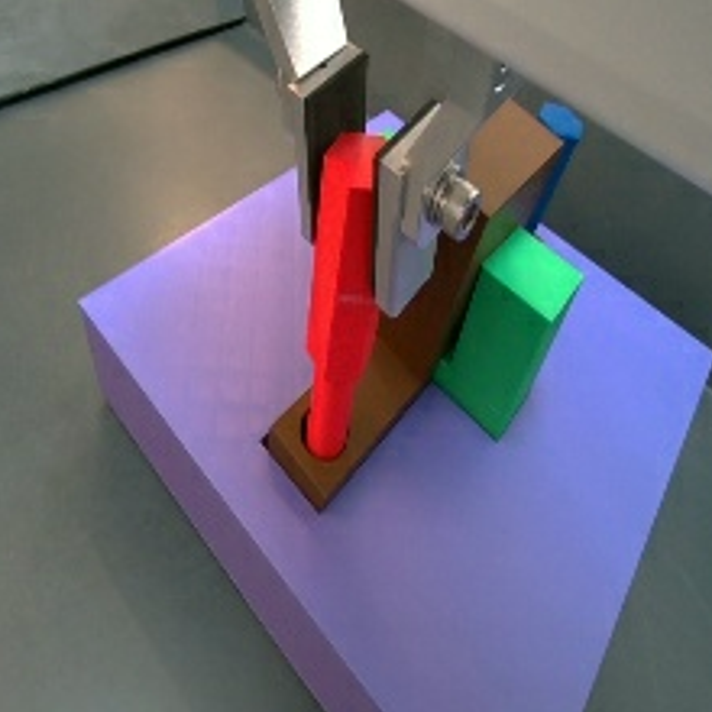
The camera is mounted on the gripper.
Where along the depth axis is the spot at (21,186), counting from the camera (inches)? Return JSON.
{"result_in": 13.2}
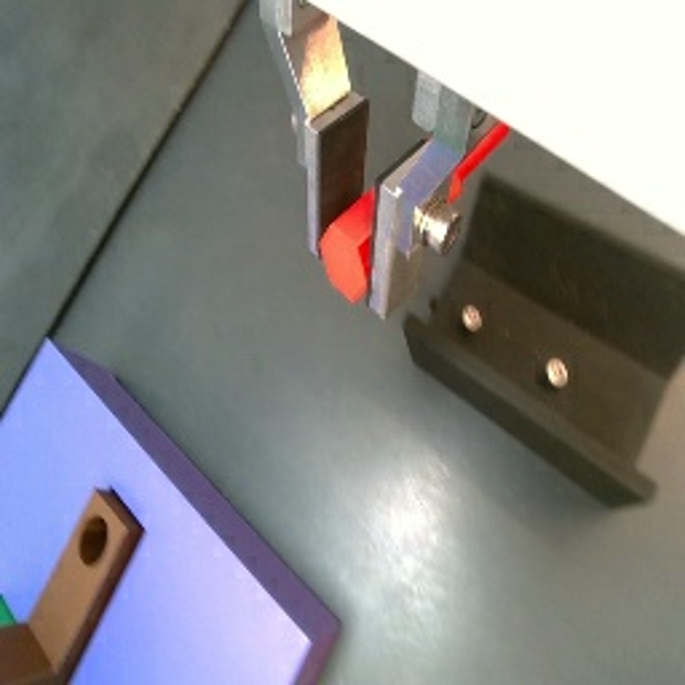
Where along the depth axis is the spot at (81,255), counting from the camera (inches)? Return JSON.
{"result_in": 13.9}
